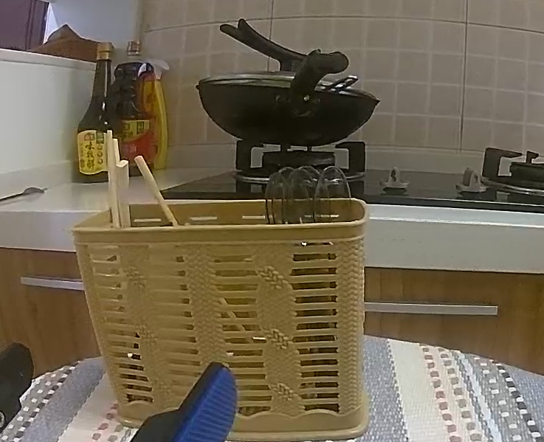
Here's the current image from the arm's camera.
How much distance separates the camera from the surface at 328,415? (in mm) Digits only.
269
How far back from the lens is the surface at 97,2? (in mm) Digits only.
1075
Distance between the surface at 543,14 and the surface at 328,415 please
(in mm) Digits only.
1007
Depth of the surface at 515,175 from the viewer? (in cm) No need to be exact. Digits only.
66
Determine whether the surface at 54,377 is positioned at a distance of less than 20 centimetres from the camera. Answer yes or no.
No
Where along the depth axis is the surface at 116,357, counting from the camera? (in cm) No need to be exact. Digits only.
29
